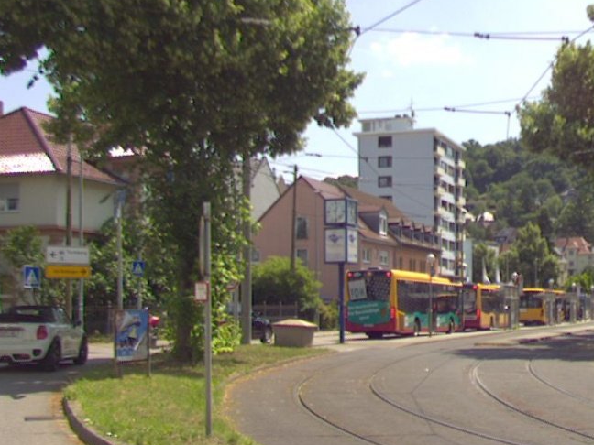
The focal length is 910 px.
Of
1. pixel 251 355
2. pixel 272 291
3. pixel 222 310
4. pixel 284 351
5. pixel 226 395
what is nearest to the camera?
pixel 226 395

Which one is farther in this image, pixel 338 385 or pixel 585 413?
pixel 338 385

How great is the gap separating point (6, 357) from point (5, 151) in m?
28.6

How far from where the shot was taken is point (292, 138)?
25.9 metres

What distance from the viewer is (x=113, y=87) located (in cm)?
2060

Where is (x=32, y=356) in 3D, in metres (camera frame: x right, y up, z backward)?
(-5.27, -2.70, -19.72)

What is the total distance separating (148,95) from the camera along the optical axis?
20.1 metres

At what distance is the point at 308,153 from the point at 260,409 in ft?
43.7

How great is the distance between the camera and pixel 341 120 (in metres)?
25.9

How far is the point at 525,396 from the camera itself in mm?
14651

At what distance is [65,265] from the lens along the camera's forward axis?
126ft

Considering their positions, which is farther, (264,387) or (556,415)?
(264,387)

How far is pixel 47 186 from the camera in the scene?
43.3m

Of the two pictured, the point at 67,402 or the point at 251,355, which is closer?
the point at 67,402

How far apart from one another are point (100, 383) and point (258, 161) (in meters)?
16.1

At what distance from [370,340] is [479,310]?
19.7 metres

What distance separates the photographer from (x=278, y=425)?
38.2ft

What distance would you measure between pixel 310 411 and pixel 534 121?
953 inches

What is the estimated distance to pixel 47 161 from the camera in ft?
144

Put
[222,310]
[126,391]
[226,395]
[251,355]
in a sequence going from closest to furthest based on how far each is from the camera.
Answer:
[126,391] < [226,395] < [222,310] < [251,355]

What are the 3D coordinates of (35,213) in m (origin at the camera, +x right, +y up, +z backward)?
(-11.38, 0.29, -43.51)

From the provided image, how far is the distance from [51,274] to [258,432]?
28399mm

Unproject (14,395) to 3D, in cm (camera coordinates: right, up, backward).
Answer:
(-420, -258, -1472)
